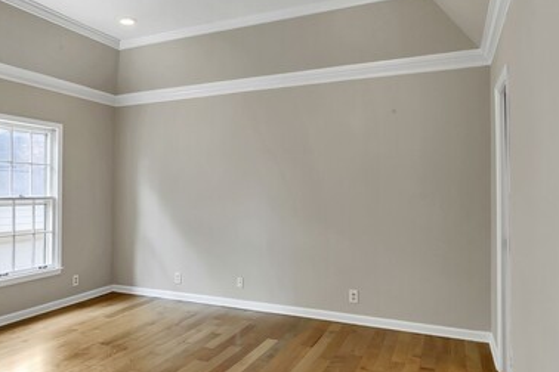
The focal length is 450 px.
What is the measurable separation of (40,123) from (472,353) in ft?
15.5

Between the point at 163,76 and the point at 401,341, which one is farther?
the point at 163,76

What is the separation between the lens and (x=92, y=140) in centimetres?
536

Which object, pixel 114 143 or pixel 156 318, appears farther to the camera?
pixel 114 143

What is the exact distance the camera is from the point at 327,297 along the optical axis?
15.7 feet

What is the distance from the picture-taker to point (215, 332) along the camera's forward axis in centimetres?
427

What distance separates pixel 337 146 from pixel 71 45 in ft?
10.5

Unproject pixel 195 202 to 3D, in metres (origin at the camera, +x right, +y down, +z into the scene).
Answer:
(-1.04, 0.21, 5.33)

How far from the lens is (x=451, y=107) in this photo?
14.4ft

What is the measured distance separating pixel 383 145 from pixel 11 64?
3.84 m

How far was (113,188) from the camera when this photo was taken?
225 inches

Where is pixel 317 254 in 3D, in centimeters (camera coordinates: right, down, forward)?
(37, 72, 482)

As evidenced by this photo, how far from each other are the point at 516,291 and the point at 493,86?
1.99m

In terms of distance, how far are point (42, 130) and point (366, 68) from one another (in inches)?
141

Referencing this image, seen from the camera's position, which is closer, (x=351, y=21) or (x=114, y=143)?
(x=351, y=21)

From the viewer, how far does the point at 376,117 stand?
183 inches

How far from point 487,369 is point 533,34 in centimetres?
261

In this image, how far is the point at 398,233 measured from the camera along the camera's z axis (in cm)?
456

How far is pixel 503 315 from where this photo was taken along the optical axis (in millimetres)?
3559

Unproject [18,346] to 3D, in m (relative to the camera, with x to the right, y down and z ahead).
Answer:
(-2.30, 1.42, 3.65)

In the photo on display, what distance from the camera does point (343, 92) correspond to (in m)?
4.75
